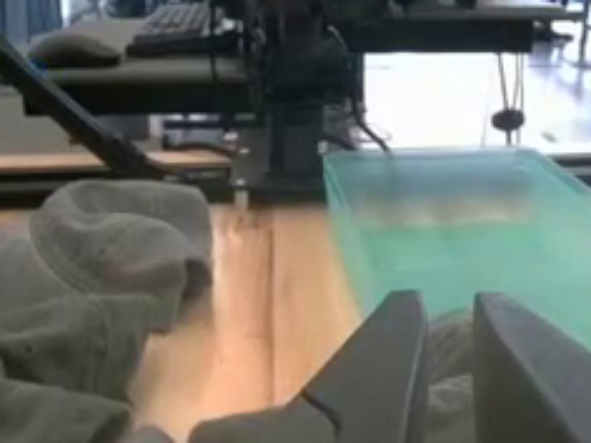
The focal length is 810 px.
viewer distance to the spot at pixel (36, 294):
47.7cm
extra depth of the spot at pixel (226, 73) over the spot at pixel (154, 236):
53.7cm
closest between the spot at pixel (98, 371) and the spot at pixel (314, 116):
the spot at pixel (98, 371)
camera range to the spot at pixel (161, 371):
49.4cm
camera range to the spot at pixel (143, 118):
105.0cm
